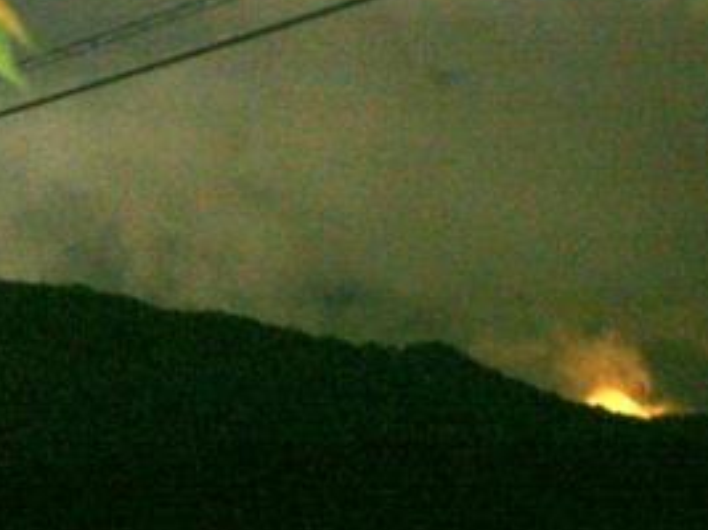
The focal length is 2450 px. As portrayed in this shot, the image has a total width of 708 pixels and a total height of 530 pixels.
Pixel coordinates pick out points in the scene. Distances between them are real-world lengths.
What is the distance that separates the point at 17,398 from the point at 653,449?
21.5m

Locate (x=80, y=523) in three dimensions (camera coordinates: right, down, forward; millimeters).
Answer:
(-7483, 7099, 68568)

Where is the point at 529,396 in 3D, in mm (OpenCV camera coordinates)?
(4438, 3333, 62237)

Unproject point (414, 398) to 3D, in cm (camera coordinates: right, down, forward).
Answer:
(166, 364, 6694)

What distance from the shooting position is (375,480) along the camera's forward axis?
62.1 meters

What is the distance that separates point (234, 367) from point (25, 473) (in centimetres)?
875

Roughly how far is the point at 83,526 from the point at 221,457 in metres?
5.96

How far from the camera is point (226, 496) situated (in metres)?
67.3

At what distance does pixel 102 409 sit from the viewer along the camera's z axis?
248 feet

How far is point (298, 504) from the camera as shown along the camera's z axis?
6347 centimetres

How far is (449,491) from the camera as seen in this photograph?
59185mm

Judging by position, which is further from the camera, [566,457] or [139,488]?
[139,488]

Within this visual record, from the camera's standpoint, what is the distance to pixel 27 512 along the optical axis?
67.8 meters

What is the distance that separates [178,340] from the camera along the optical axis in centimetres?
7657

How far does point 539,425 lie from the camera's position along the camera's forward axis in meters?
61.5

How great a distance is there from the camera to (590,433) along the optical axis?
196 feet

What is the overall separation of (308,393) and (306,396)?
321mm

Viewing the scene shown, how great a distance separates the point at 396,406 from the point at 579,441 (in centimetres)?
990

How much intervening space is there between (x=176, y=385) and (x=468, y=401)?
45.2ft

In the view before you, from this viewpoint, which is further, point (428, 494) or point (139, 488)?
point (139, 488)
